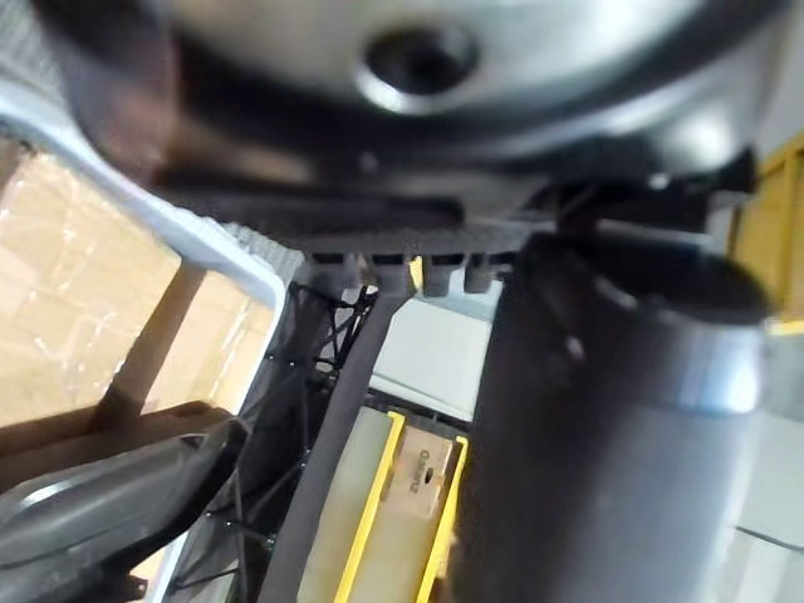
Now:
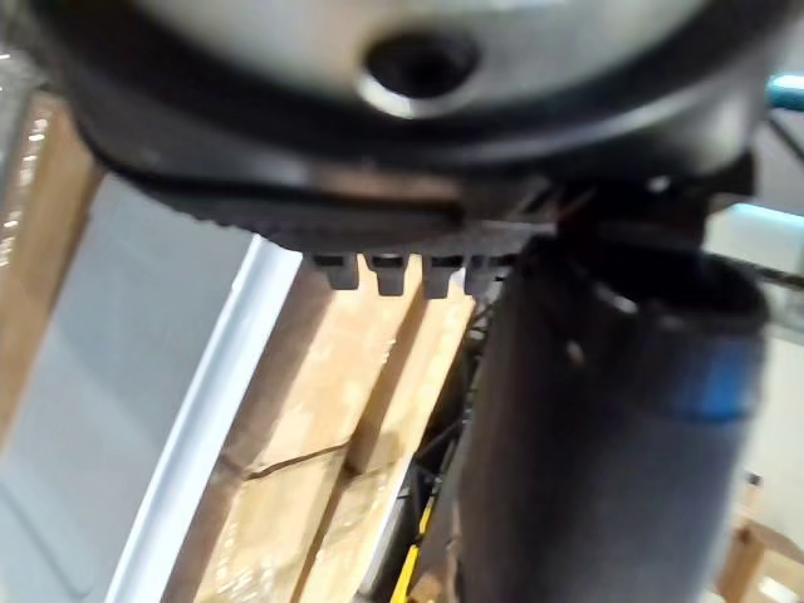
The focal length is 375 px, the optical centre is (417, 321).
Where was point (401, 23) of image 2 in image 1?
moved
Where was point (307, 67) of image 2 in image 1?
moved
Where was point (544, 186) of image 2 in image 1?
on the gripper
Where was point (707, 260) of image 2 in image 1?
on the gripper
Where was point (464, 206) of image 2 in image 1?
on the gripper
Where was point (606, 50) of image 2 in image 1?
moved
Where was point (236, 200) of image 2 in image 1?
on the gripper
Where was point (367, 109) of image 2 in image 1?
moved
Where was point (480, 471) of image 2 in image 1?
on the gripper
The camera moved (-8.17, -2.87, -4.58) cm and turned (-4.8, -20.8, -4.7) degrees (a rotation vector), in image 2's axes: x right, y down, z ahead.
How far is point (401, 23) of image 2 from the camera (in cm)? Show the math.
Same point in image 1: it moved, so can't triangulate
Depth by eye ≈ 4.2 cm
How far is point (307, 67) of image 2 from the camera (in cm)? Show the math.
Same point in image 1: it moved, so can't triangulate
Depth by eye ≈ 4.4 cm
